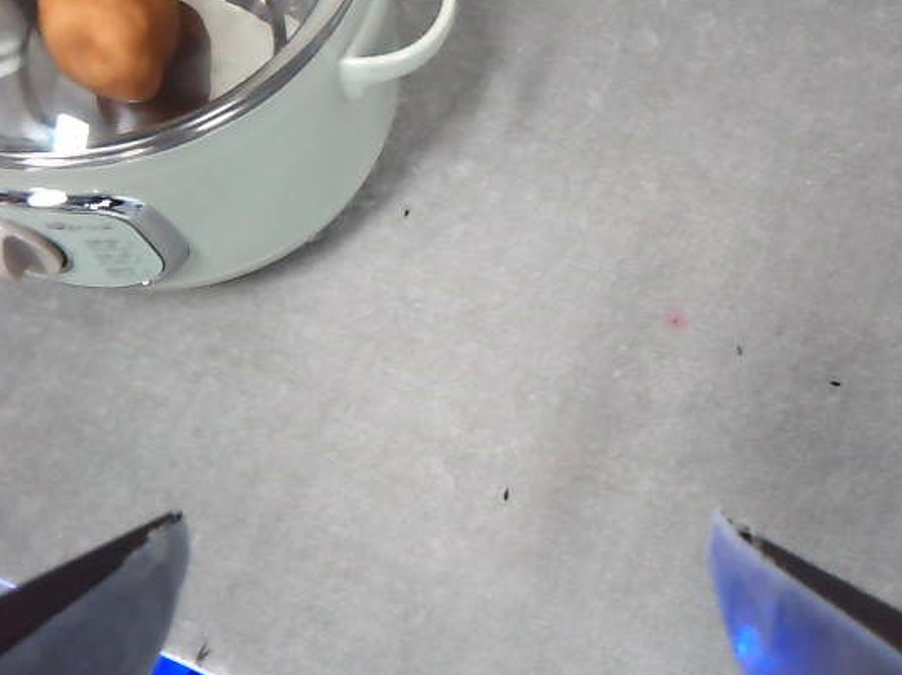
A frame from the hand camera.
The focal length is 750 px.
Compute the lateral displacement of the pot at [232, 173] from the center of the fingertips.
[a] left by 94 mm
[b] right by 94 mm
[a] left by 94 mm
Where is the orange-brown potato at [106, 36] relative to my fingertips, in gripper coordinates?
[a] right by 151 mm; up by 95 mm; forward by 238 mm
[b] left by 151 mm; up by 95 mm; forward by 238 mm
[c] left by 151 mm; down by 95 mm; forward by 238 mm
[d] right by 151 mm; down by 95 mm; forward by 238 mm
[b] left by 151 mm; up by 95 mm; forward by 238 mm
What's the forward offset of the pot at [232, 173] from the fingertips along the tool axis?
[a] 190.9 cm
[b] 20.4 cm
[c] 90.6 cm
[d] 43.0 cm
[b] 20.4 cm
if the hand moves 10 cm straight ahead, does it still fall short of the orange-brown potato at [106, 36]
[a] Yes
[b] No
[a] Yes
